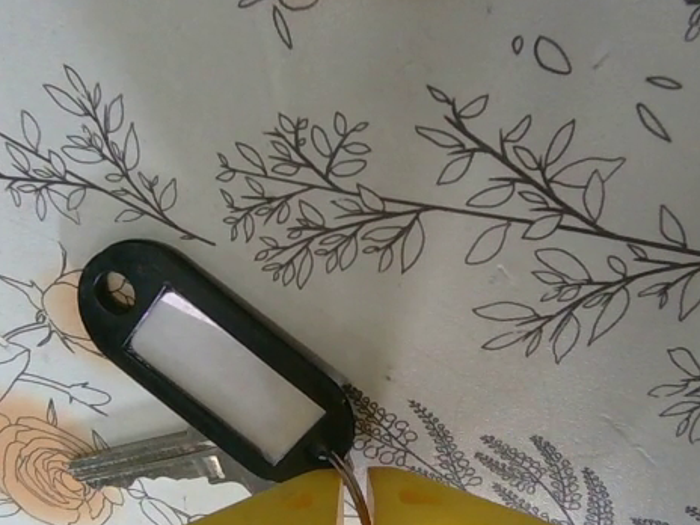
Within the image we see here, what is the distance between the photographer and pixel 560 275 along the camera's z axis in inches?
3.03

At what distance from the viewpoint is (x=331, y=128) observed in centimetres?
7.5

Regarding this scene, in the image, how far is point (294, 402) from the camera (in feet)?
0.301

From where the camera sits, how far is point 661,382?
0.080 m

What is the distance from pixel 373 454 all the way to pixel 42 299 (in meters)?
0.058

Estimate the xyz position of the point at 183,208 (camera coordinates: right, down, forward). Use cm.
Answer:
(-2.3, -0.8, 8.3)

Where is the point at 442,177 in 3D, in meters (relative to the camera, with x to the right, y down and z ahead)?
(0.012, -0.011, 0.075)

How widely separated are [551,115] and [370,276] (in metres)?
0.031

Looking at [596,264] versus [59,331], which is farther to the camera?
[59,331]

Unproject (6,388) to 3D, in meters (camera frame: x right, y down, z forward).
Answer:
(-0.061, 0.022, 0.103)

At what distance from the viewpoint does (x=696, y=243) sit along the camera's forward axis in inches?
2.84

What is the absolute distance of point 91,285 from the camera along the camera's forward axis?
89mm

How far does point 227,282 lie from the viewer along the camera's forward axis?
8.6 cm

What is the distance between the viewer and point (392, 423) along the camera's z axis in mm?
90

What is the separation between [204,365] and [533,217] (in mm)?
54

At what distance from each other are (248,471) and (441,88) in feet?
0.227

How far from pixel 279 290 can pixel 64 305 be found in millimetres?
36

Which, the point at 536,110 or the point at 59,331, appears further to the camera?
the point at 59,331

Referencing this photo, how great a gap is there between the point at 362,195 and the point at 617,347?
0.040m

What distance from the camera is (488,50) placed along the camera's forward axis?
0.068m

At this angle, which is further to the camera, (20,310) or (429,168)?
(20,310)
